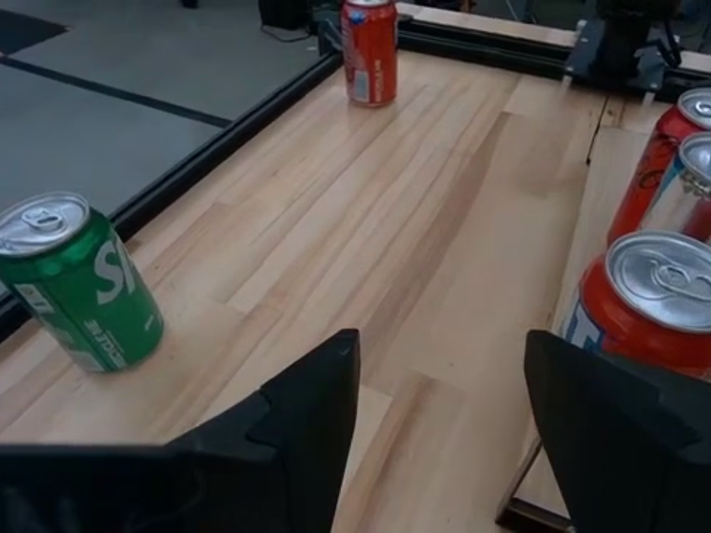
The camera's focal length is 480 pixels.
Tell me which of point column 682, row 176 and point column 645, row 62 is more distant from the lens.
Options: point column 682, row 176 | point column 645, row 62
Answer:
point column 645, row 62
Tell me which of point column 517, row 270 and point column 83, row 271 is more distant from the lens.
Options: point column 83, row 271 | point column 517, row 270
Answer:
point column 517, row 270
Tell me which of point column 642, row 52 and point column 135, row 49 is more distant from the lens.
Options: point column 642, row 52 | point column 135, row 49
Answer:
point column 135, row 49
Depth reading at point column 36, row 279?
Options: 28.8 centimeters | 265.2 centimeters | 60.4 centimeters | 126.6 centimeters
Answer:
28.8 centimeters
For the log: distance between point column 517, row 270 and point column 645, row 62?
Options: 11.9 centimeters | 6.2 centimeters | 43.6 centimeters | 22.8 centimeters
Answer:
43.6 centimeters
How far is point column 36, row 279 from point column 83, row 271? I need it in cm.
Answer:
2.3 centimeters.
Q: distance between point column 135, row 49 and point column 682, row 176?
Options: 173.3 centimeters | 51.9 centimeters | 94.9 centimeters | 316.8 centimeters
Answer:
316.8 centimeters
